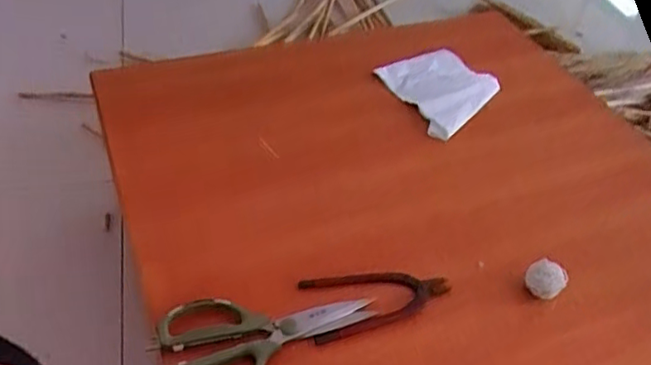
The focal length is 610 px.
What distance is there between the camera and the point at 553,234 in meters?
0.696

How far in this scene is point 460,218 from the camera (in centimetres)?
69.1

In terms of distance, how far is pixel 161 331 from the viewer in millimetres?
545

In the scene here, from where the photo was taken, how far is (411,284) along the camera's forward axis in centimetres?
61.3

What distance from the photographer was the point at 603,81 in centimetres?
131.6

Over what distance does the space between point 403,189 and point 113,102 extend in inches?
13.81

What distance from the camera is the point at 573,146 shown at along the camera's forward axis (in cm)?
79.2

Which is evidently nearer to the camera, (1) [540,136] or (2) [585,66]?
(1) [540,136]

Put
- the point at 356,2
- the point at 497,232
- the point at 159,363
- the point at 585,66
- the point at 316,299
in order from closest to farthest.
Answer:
the point at 159,363 < the point at 316,299 < the point at 497,232 < the point at 585,66 < the point at 356,2

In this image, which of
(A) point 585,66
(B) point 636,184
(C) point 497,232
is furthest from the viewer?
(A) point 585,66

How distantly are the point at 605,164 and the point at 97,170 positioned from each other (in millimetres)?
765

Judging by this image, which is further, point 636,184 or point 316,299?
point 636,184

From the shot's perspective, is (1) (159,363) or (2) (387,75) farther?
(2) (387,75)

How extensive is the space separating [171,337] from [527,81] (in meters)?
0.619

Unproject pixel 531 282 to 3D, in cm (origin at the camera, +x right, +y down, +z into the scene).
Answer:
(20.8, 10.1, 62.2)

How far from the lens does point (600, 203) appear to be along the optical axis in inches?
29.10

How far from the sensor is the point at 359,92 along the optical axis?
32.11 inches

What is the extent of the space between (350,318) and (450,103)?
14.77 inches

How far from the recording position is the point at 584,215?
721 millimetres

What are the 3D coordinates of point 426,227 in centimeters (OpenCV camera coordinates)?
(11.0, 4.9, 66.9)

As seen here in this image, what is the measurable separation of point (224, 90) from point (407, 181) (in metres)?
0.287

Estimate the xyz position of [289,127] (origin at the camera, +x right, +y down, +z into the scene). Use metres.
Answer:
(-0.046, -0.069, 0.775)

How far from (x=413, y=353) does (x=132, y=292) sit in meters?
0.309
